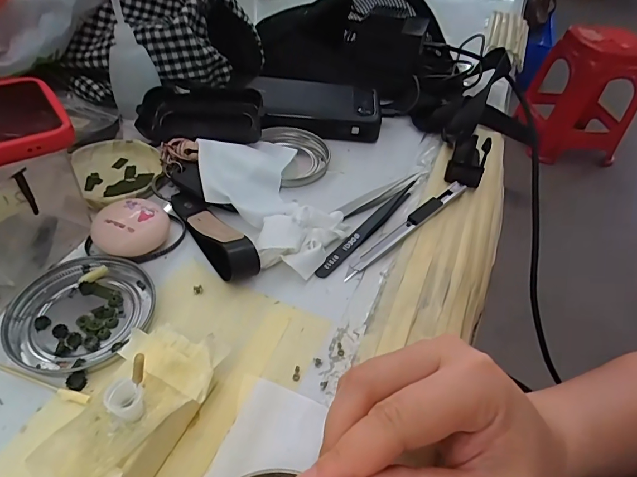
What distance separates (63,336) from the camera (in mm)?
235

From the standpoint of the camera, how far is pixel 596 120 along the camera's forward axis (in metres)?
2.015

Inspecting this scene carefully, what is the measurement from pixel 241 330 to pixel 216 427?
58 mm

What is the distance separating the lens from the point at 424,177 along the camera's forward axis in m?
0.371

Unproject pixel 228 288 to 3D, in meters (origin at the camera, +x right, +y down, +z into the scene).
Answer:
(-0.059, 0.033, 0.270)

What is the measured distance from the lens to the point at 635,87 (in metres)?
1.593

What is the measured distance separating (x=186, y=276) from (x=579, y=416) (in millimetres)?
248

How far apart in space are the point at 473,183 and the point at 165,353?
276 millimetres

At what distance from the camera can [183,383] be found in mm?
190

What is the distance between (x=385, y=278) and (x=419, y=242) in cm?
4.3

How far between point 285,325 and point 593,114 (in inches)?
90.26

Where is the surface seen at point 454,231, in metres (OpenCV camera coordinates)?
(0.103, -0.005, 0.311)

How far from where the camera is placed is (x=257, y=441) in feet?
0.670

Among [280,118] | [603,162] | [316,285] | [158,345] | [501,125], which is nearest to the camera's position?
[158,345]

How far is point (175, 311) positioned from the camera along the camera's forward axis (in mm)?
255

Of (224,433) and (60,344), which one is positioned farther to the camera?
(60,344)

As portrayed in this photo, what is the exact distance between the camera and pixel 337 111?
0.388 meters

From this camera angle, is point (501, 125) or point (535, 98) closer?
point (501, 125)

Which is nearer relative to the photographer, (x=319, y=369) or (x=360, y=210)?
(x=319, y=369)

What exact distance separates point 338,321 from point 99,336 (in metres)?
0.140

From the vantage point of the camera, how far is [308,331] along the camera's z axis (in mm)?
253

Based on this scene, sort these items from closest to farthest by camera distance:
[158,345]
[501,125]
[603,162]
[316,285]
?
[158,345] → [316,285] → [501,125] → [603,162]

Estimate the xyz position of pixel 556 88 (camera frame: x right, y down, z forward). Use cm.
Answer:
(116.6, -73.3, 200.5)
